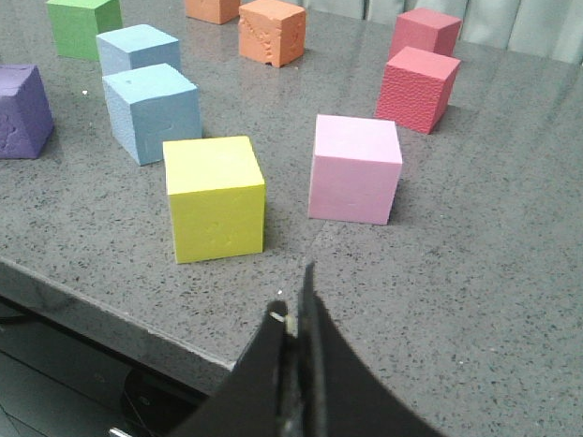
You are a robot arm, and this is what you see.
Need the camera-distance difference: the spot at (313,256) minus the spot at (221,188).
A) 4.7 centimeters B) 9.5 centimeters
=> A
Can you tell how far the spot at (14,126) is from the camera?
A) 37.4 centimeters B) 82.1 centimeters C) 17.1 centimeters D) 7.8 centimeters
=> A
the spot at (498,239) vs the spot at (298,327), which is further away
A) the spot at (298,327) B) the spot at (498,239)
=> B
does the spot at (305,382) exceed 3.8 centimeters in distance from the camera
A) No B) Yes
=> B
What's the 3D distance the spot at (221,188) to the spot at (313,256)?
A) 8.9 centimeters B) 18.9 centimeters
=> A
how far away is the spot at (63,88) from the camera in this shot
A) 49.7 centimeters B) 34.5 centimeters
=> A
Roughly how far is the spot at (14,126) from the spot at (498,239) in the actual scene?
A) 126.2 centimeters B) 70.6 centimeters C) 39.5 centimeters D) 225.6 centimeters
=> C
